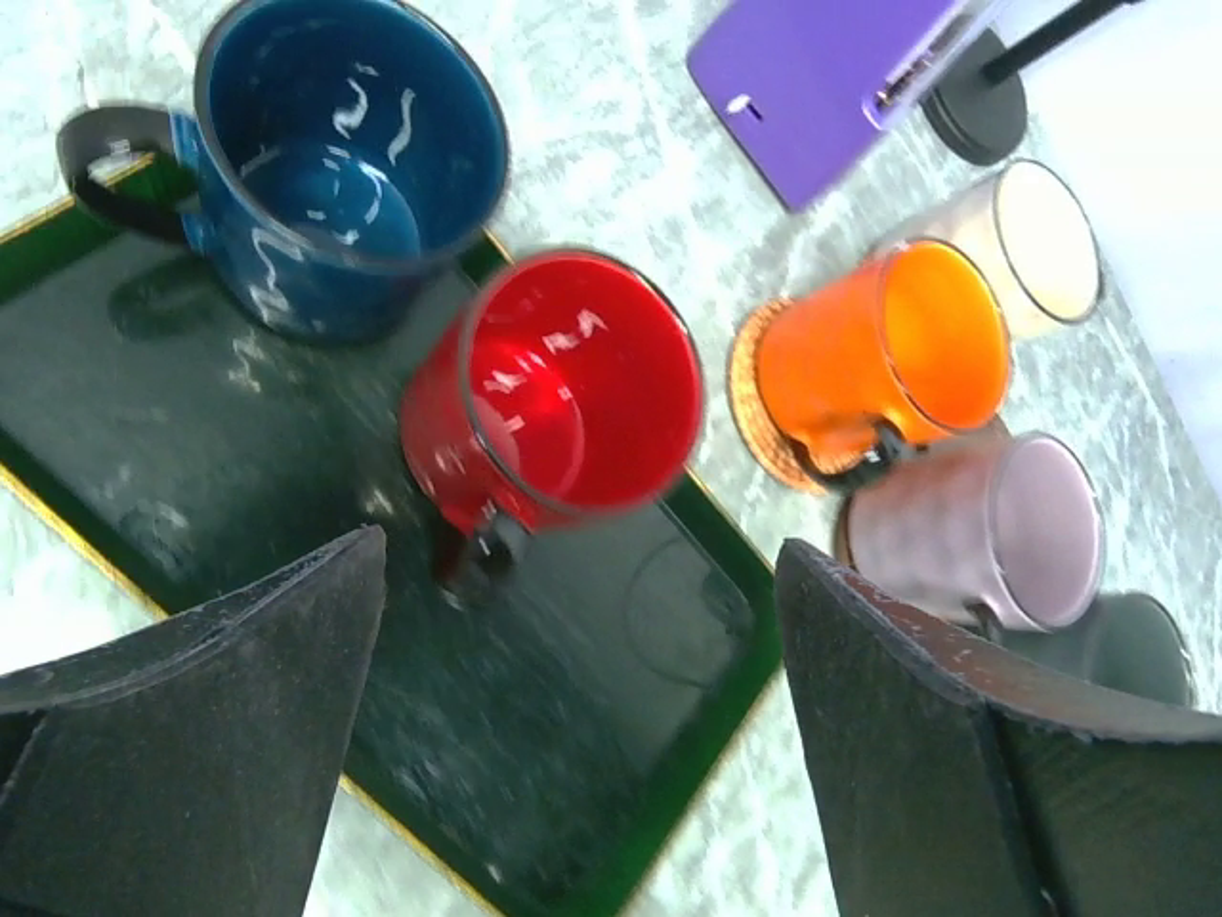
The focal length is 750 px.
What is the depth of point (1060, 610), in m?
0.341
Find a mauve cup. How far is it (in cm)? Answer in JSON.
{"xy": [990, 524], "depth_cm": 31.6}
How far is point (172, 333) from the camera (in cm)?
26.1
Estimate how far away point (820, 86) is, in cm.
36.5
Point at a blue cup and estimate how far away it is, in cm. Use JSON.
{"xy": [346, 144], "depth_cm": 27.5}
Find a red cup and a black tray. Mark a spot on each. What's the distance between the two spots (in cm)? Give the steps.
Red cup: pixel (548, 415), depth ≈ 30.0 cm
Black tray: pixel (541, 734), depth ≈ 30.1 cm
Gap across the image ≈ 12.8 cm
Depth gap = 30.1 - 30.0 = 0.1 cm
Total distance = sqrt(gap across the image^2 + depth gap^2) = sqrt(12.8^2 + 0.1^2) = 12.8 cm
